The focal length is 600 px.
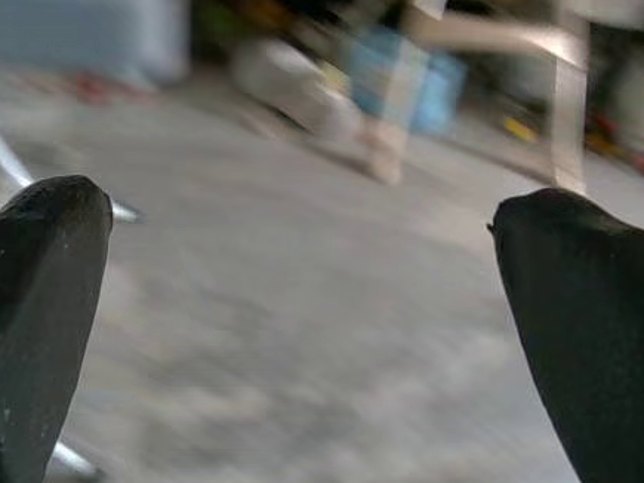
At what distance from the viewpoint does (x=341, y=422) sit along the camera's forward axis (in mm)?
925

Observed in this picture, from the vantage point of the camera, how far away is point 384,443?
916mm

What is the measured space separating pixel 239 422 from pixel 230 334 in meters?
0.159

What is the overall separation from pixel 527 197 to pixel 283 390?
0.878 meters

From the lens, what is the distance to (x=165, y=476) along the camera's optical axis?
81.8 cm

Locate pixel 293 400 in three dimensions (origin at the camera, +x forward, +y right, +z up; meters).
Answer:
(0.935, -0.045, -0.241)

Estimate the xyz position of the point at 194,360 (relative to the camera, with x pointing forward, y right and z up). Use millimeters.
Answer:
(947, -200, -186)

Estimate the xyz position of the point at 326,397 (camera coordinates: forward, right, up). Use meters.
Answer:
(0.949, 0.005, -0.239)

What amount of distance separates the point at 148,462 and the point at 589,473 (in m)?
0.833

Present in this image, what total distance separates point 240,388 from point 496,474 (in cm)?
39.0

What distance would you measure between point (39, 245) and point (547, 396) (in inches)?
2.93

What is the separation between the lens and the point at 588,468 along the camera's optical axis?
8.4 cm

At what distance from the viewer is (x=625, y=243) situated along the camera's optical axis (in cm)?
8.0

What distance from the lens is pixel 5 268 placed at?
66mm

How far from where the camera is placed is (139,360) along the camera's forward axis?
927 millimetres

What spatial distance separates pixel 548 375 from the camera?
0.092 m

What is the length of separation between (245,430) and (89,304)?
0.840 meters

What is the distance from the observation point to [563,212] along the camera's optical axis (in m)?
0.090
